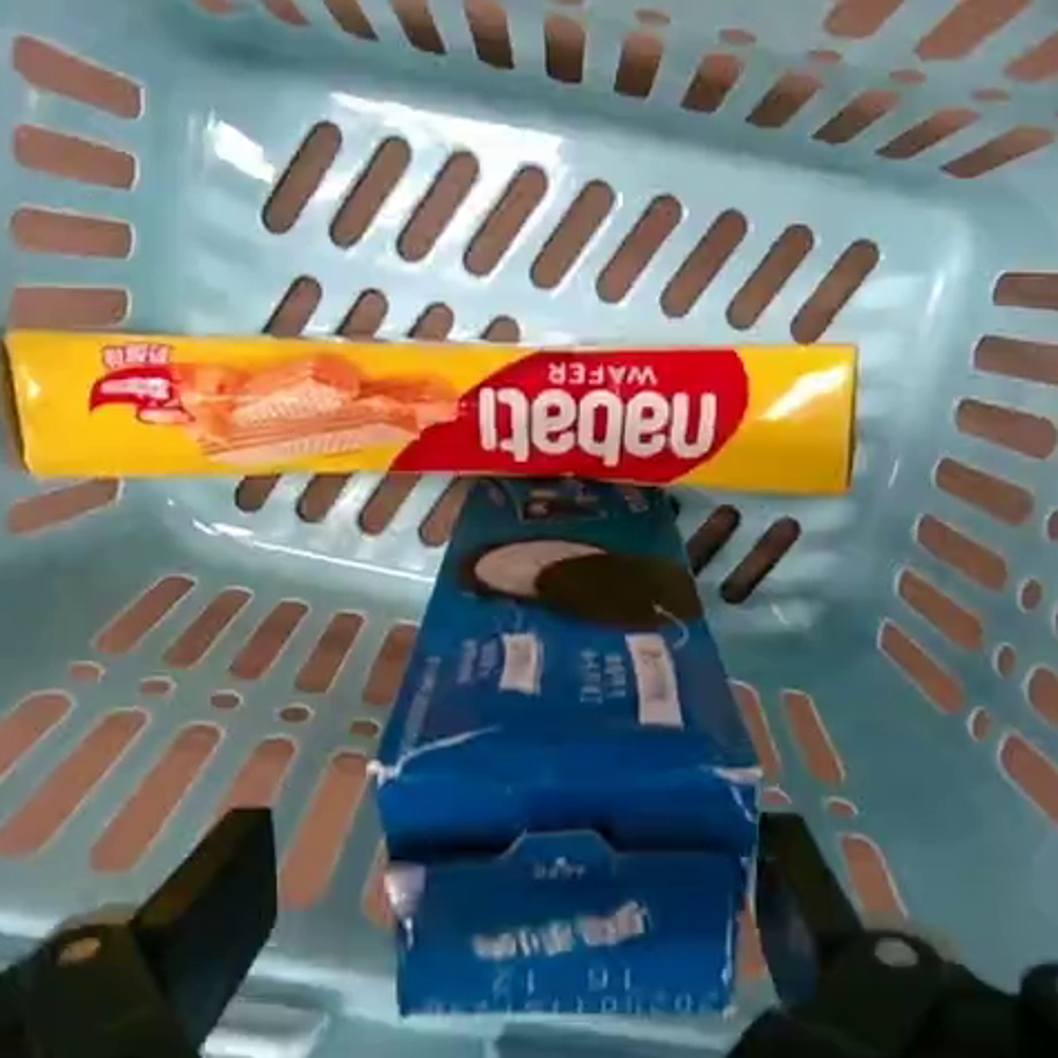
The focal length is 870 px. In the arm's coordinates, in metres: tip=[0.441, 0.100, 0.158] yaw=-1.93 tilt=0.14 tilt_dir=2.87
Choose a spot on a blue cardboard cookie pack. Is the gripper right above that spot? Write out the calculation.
Blue cardboard cookie pack: at (568, 782)
Going straight down, the gripper lands at: (520, 828)
Error right in the picture ≈ 0.009 m
Error up in the picture ≈ 0.019 m
Picture right, in the arm's axes = (cos(yaw), sin(yaw)) = (cos(-1.93), sin(-1.93)) = (-0.352, -0.936)
Picture up, in the arm's axes = (-sin(yaw), cos(yaw)) = (0.936, -0.352)
Move = error right × picture right + error up × picture up = 0.009 × (-0.352, -0.936) + 0.019 × (0.936, -0.352) = (0.015, -0.015) m
Goal = tip + move = (0.441, 0.100) + (0.015, -0.015) = (0.456, 0.085) m
Distance to move = √(0.015² + (-0.015)²) = 0.021 m
Lined up (within 0.02 m)? 0.021 ≥ 0.02, so no
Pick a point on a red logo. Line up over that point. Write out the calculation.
Red logo: at (597, 420)
Going straight down, the gripper lands at: (520, 828)
Error right in the picture ≈ 0.016 m
Error up in the picture ≈ 0.067 m
Picture right, in the arm's axes = (cos(yaw), sin(yaw)) = (cos(-1.93), sin(-1.93)) = (-0.352, -0.936)
Picture up, in the arm's axes = (-sin(yaw), cos(yaw)) = (0.936, -0.352)
Move = error right × picture right + error up × picture up = 0.016 × (-0.352, -0.936) + 0.067 × (0.936, -0.352) = (0.057, -0.039) m
Goal = tip + move = (0.441, 0.100) + (0.057, -0.039) = (0.498, 0.061) m
Distance to move = √(0.057² + (-0.039)²) = 0.069 m
Lined up to begin with (within 0.02 m)? 0.069 ≥ 0.02, so no
